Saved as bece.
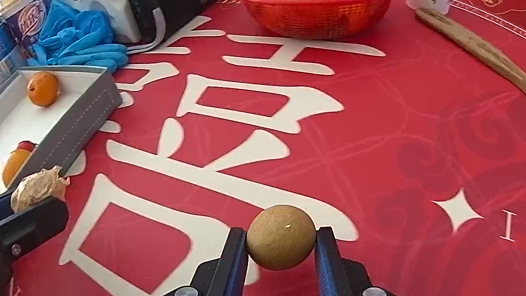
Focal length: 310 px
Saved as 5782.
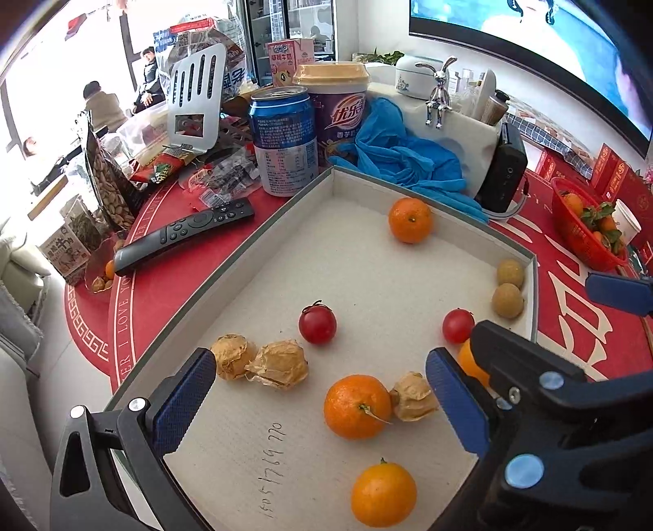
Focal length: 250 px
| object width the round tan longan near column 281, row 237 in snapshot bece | 2.6 centimeters |
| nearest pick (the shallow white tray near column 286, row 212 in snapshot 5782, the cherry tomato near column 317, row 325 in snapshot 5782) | the cherry tomato |
